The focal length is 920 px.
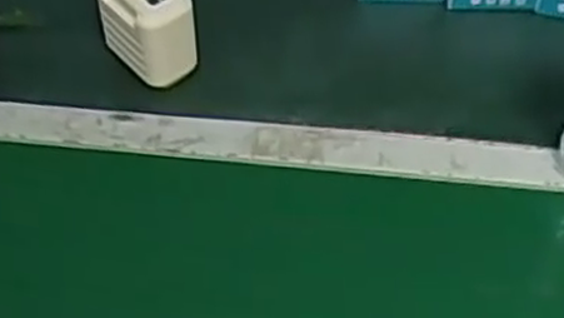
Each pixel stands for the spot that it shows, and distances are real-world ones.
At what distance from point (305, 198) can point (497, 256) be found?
195mm

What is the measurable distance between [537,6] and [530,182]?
204 mm

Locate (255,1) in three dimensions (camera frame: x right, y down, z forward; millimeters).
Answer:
(-26, -152, 909)

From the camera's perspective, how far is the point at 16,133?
812 mm

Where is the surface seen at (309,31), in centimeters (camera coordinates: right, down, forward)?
(2.7, -12.2, 89.9)

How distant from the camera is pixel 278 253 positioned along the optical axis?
2.778ft

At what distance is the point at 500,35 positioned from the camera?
0.907m

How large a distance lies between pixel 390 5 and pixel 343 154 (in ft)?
0.641

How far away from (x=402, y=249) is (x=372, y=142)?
0.132 meters

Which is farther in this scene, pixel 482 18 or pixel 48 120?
pixel 482 18

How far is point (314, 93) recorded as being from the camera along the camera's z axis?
0.867 m

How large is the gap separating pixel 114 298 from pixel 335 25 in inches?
13.66

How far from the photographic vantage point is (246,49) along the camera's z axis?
2.876 ft

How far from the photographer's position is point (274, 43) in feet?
2.904

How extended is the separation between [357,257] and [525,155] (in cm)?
18.2

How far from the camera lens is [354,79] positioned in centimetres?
88.4

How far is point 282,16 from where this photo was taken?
0.902 m

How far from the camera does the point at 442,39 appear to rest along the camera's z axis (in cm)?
91.1

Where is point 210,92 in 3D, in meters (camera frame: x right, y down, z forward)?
(-0.065, -0.060, 0.842)
